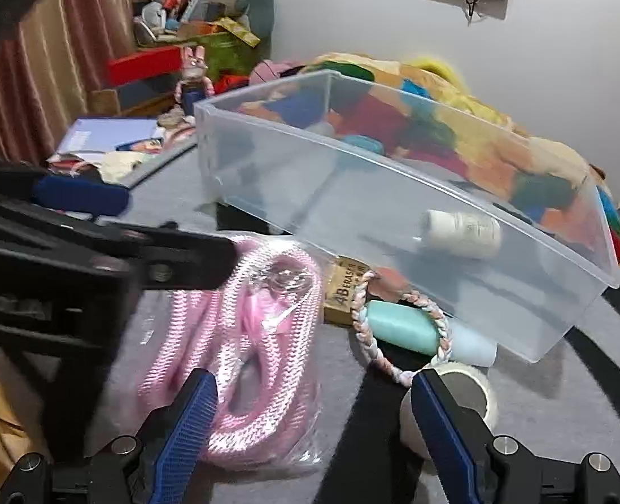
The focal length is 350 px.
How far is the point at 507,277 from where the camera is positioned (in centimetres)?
14.6

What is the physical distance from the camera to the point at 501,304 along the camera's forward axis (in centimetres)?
15.6

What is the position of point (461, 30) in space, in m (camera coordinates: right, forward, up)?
(0.680, 1.253, 1.032)

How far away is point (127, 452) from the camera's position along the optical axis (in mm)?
63

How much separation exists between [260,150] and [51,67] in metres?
1.700

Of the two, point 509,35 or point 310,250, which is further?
point 509,35

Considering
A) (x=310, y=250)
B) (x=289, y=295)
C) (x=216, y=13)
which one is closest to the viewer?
(x=289, y=295)

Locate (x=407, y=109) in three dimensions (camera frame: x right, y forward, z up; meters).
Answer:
(0.084, 0.278, 0.126)

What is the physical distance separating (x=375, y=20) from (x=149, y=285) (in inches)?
70.06

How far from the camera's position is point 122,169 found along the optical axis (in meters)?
0.689

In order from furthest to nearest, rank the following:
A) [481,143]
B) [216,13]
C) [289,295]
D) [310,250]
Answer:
[216,13] → [481,143] → [310,250] → [289,295]

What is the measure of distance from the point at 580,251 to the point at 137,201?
12.49 inches

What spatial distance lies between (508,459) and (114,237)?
106mm

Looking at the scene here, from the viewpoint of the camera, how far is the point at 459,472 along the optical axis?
0.213 feet

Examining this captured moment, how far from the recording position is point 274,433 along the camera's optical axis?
11.3 centimetres

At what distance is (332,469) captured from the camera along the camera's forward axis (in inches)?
4.62

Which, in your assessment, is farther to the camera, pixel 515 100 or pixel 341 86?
pixel 515 100

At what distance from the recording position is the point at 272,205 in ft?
0.721

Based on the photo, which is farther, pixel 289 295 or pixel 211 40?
pixel 211 40

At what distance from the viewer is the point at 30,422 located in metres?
0.112

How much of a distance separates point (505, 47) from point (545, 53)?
0.633 feet

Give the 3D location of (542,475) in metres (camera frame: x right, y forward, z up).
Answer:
(0.057, 0.057, -0.052)

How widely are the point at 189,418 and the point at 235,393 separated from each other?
0.061 metres
